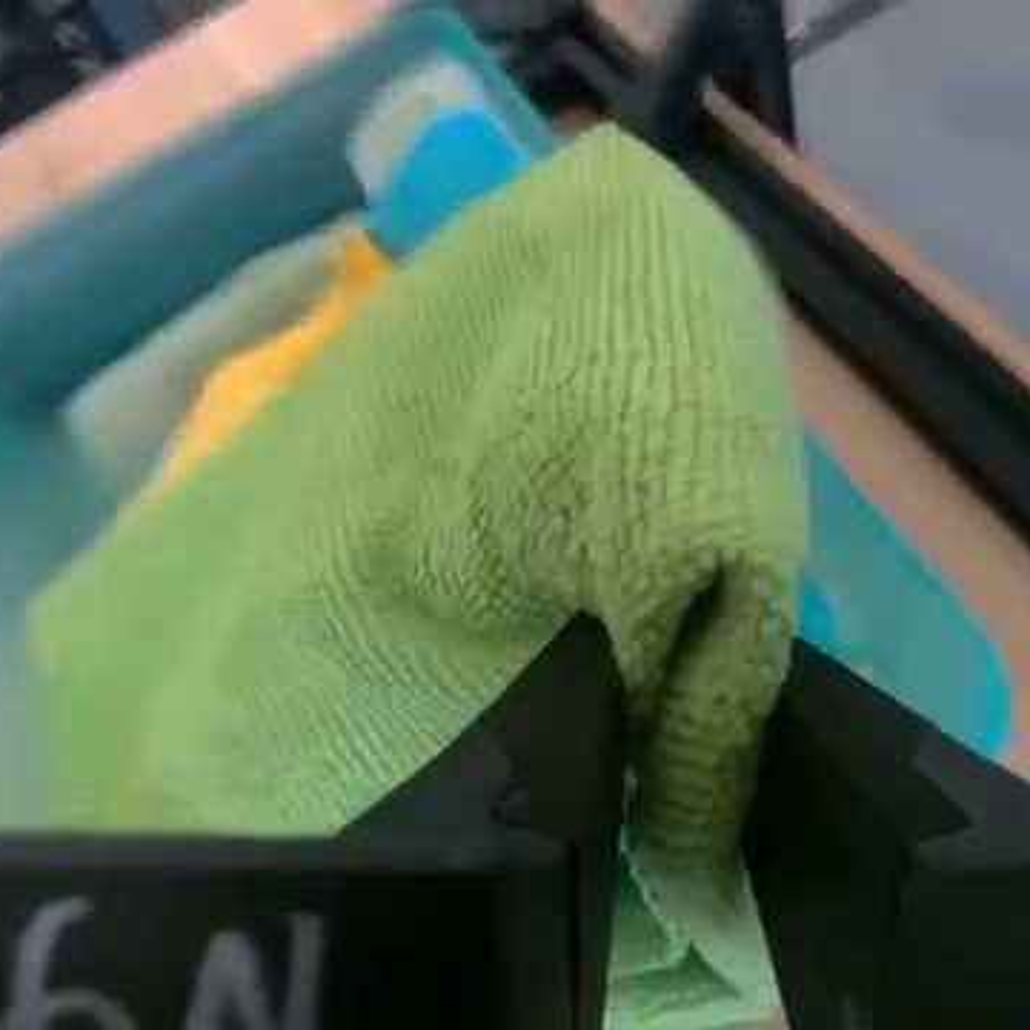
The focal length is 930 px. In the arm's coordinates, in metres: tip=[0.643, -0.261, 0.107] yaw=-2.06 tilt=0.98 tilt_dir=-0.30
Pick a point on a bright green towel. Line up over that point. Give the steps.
Bright green towel: pixel (490, 490)
Spot straight below the gripper: (656, 670)
Offset right in the image ≈ -0.018 m
Offset up in the image ≈ 0.022 m
Image right, in the arm's axes = (cos(yaw), sin(yaw)) = (cos(-2.06), sin(-2.06)) = (-0.470, -0.883)
Image up, in the arm's axes = (-sin(yaw), cos(yaw)) = (0.883, -0.470)
Move = offset right * image right + offset up * image up = -0.018 * (-0.470, -0.883) + 0.022 * (0.883, -0.470) = (0.028, 0.006) m
New position = tip + move = (0.643, -0.261) + (0.028, 0.006) = (0.671, -0.255) m
Distance to move = sqrt(0.028^2 + 0.006^2) = 0.029 m
Lined up already (within 0.02 m)? 0.029 >= 0.02, so no
